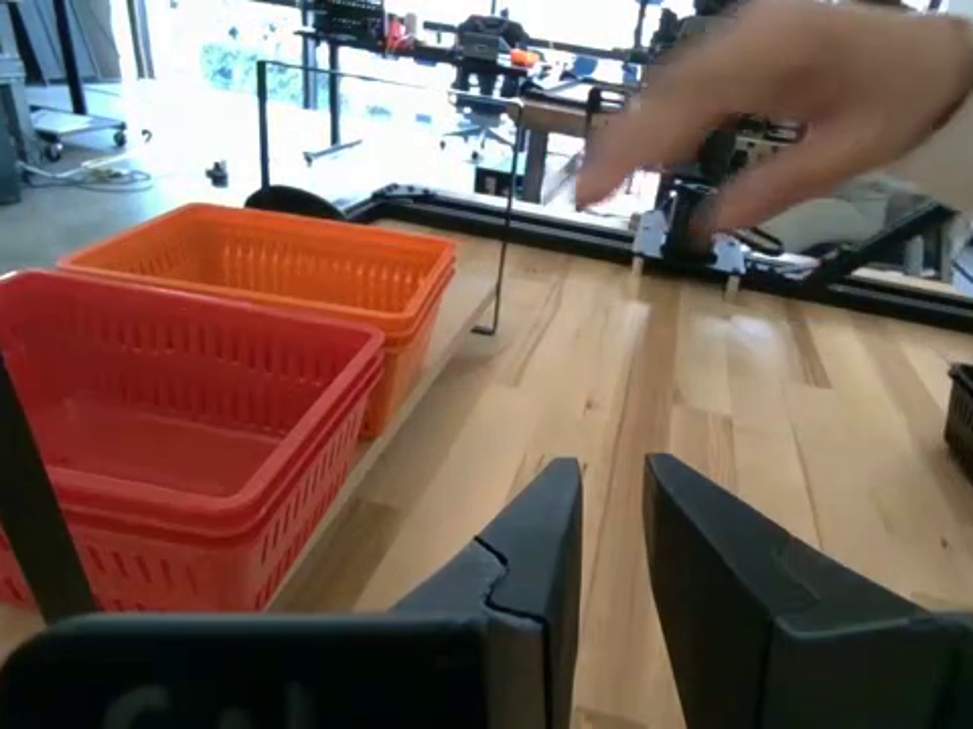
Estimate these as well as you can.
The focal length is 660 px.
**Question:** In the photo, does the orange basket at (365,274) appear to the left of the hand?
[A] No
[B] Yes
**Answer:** B

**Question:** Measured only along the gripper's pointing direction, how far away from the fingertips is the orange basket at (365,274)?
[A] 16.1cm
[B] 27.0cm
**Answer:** B

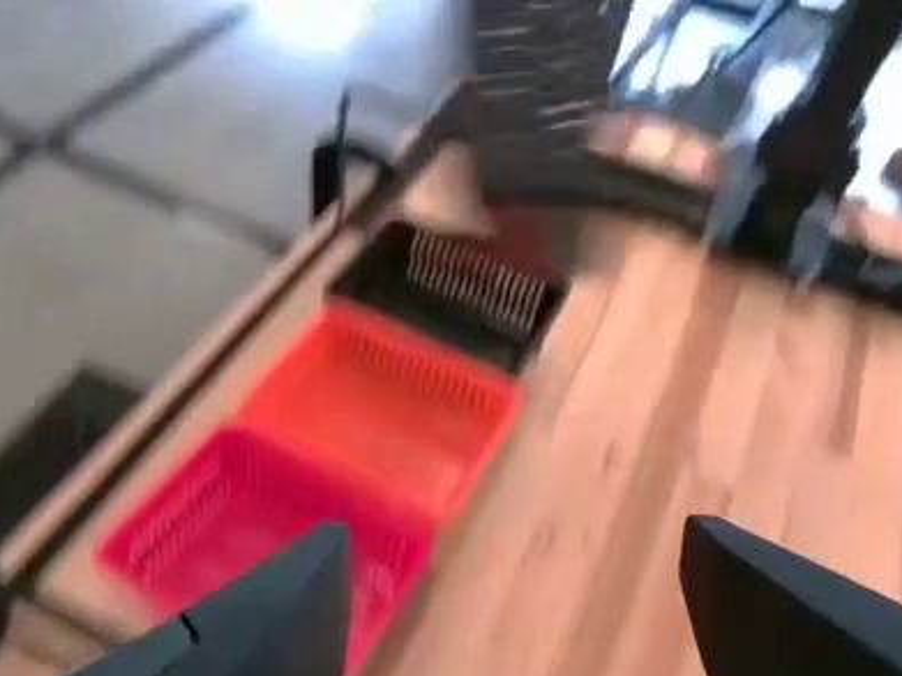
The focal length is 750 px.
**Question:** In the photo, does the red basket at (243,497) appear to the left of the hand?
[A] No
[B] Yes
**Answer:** B

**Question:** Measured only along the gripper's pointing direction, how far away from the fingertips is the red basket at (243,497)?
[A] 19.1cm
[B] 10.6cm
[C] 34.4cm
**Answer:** C

